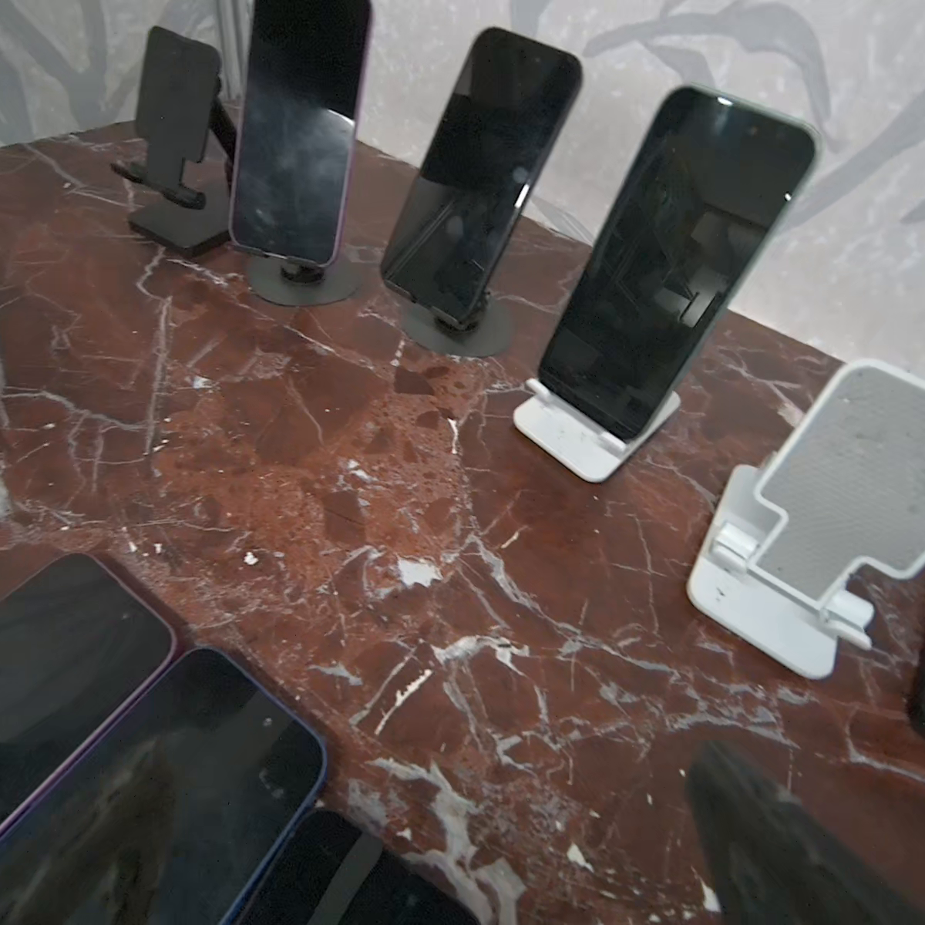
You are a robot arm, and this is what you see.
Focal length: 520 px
After a pan to centre the dark phone located at column 724, row 159 that goes twice as far as needed, on which side of centre does the dark phone located at column 724, row 159 end up, left or right?

left

If the next step is grabbing the purple-edged phone located at column 307, row 43, which way, left or right in the camera image, should the gripper head?

left

Would a gripper moving from the dark phone located at column 724, row 159 to the purple-edged phone located at column 307, row 43 need to go rightward in the frame?

no

